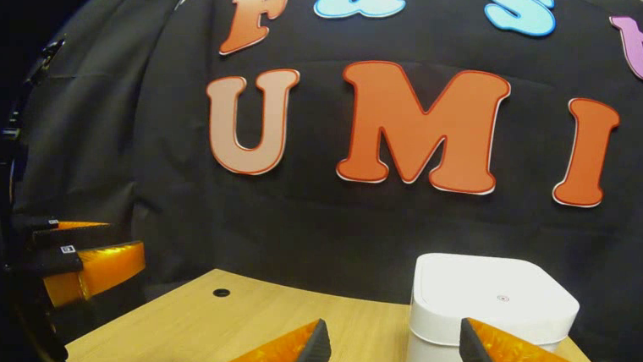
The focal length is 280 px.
Relative to the camera, pixel (284, 286) sits at a depth of 66.9 cm.
The light wooden desk near (211, 329) sits 42.6 cm from the camera.
The direct distance between pixel (552, 63) and the light wooden desk near (211, 329) works out to 94.7 cm.
